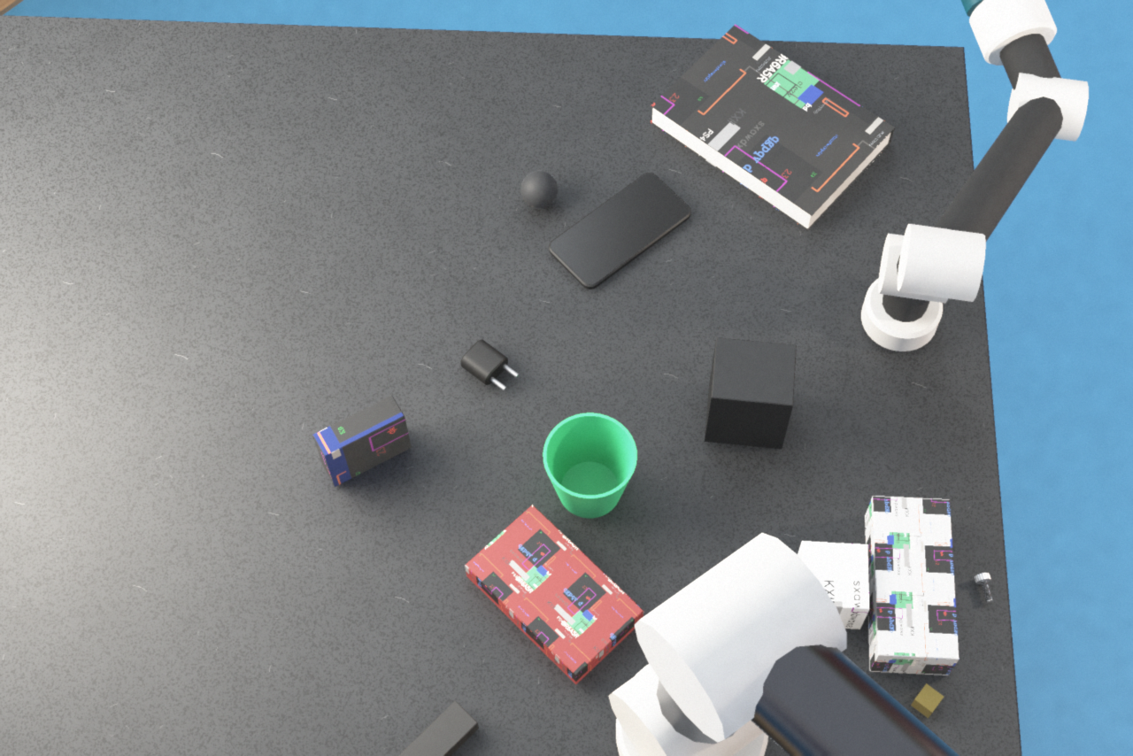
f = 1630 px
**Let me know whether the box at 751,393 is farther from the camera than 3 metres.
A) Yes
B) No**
B)

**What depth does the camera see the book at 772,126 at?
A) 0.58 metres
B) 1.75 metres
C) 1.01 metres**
B)

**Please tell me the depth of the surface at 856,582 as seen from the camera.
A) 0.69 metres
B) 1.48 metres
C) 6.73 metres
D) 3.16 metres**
B)

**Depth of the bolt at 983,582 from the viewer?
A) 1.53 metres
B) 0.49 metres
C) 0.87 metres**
A)

